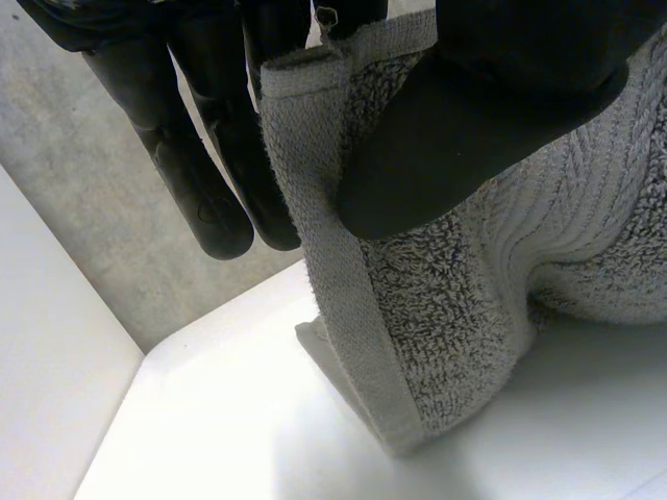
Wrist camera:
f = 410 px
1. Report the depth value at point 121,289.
~61.6cm
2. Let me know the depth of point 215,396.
~39.6cm
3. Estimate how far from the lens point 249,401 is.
~35.7cm
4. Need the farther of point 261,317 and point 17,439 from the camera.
point 261,317
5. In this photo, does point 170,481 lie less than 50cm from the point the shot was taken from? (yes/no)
yes
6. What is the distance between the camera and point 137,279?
~61.9cm
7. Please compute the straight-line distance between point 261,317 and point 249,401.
~17.6cm
